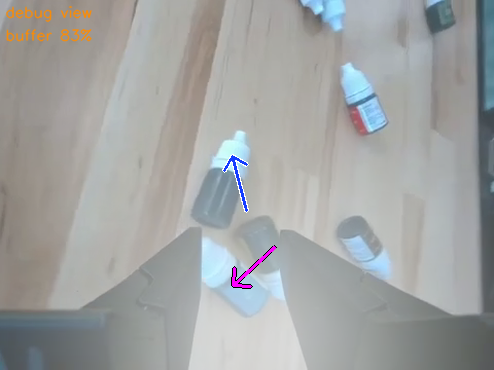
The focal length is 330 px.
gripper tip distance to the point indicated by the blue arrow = 59 mm
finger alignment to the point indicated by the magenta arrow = 3 mm left, 35 mm down
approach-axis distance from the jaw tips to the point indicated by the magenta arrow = 27 mm
